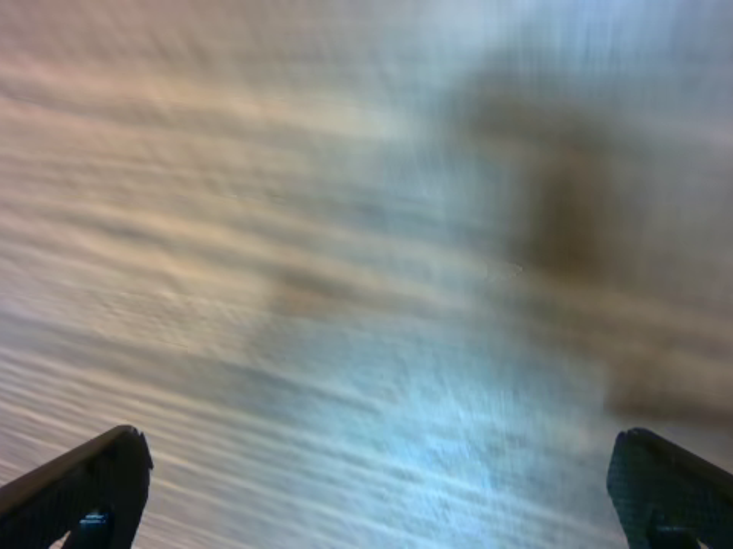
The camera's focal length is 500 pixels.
Between the point at (x=532, y=220) and the point at (x=217, y=504), the one lying at greater depth is the point at (x=217, y=504).
Relative to the camera, the point at (x=223, y=526) sits at a depth of 0.145 m.
The range from the camera to the point at (x=715, y=43) is 0.083 m.
